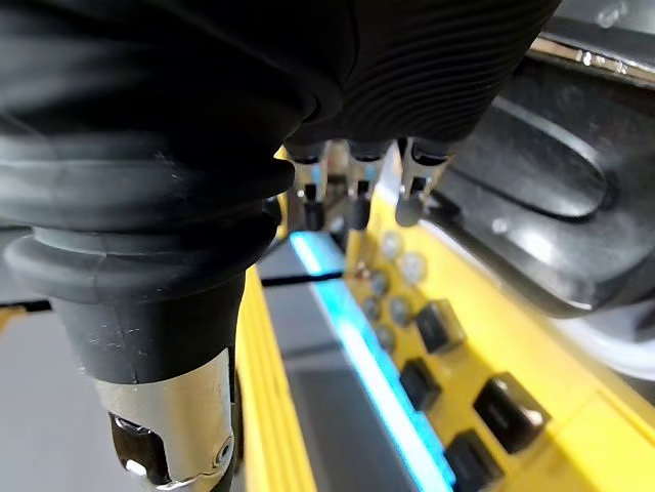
Could you check which is nearer to the camera, the spot at (421, 407) or the spot at (178, 388)?
Answer: The spot at (178, 388).
Could you check which is nearer to the camera, the spot at (519, 383) or the spot at (319, 86)?
Answer: The spot at (319, 86).
Could you check which is nearer to the camera, the spot at (521, 399) or the spot at (448, 325)?
Answer: The spot at (521, 399).
